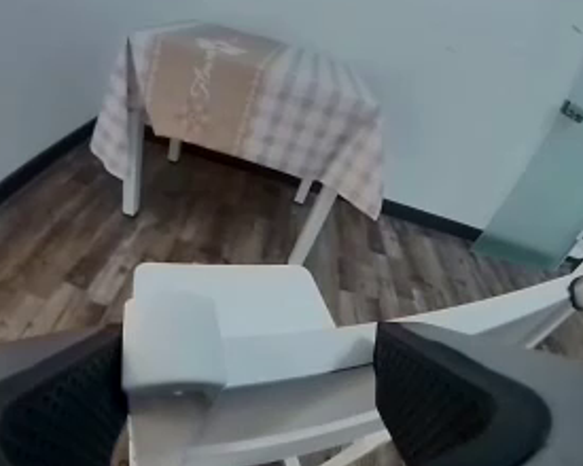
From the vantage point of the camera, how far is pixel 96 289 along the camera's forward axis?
95.8 centimetres

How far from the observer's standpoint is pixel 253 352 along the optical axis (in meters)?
0.10

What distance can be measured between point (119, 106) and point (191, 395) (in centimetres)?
102.4

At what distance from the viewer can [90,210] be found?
1166 mm

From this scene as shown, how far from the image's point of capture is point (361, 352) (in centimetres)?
11.2

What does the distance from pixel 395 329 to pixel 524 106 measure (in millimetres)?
1947

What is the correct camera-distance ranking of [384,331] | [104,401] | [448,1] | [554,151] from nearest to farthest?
1. [104,401]
2. [384,331]
3. [448,1]
4. [554,151]

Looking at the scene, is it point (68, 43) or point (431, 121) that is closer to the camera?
point (68, 43)

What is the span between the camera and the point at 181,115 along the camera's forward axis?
891 millimetres

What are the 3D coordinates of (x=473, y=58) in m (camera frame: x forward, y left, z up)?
(1.318, -0.915, 0.813)

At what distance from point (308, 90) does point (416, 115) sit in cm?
92.4

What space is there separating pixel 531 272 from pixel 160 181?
93.82 inches

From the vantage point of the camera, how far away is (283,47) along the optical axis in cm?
114.7

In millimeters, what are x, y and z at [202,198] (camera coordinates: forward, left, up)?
(1475, 422, 160)

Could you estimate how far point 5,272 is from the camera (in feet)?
2.77

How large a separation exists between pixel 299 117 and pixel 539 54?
1422 mm

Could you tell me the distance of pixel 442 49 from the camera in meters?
1.30

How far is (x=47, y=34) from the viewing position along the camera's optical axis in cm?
86.5

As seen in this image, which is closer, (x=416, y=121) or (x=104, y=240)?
(x=104, y=240)

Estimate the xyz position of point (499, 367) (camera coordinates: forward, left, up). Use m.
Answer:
(0.070, -0.049, -0.034)

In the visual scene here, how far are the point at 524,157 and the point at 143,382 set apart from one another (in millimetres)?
2145

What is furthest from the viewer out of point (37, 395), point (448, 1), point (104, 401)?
point (448, 1)

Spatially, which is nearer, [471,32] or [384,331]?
[384,331]
